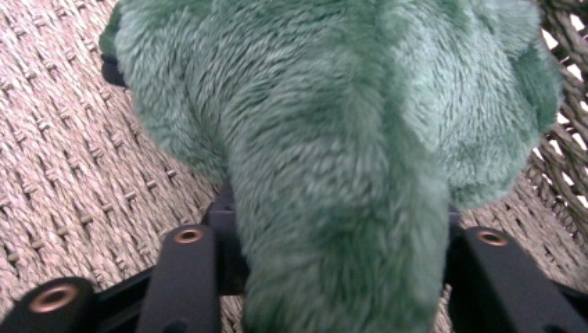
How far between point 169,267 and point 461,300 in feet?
0.219

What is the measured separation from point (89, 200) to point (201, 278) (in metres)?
0.109

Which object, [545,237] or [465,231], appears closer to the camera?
[465,231]

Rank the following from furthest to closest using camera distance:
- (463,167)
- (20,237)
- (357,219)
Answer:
(20,237) → (463,167) → (357,219)

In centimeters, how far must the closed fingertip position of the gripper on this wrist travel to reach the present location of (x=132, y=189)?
8.9

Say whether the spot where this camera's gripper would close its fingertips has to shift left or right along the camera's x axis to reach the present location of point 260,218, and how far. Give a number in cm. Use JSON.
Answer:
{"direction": "left", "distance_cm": 1.7}

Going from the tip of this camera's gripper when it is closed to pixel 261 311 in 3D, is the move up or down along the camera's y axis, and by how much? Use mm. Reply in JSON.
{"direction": "down", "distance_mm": 23}

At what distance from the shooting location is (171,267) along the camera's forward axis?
0.207 feet

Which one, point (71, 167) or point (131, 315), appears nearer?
point (131, 315)

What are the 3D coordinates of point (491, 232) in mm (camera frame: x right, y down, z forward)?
(50, 17, 75)

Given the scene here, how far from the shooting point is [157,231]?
5.43 inches

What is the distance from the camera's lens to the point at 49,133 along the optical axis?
0.141 metres

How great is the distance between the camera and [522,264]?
0.212 feet

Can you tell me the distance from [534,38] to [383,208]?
2.84 inches

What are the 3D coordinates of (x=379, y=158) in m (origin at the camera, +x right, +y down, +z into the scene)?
(0.018, -0.002, 0.065)

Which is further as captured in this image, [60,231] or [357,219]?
[60,231]

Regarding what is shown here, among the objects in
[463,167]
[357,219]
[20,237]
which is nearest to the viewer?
[357,219]

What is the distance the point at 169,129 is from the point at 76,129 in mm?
86

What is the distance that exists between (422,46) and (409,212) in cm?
4.4

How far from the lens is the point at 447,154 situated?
0.088 meters

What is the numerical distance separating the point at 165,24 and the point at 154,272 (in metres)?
0.064

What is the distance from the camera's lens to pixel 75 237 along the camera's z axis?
0.135 meters

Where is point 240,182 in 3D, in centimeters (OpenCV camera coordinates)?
(-1.3, 0.4, 7.3)

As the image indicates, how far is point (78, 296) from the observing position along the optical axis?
0.058 m

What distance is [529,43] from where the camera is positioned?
8.6 centimetres

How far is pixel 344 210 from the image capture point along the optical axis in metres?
0.062

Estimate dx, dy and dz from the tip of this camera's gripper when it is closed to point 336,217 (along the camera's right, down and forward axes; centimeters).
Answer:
(-0.1, 0.3, -5.2)
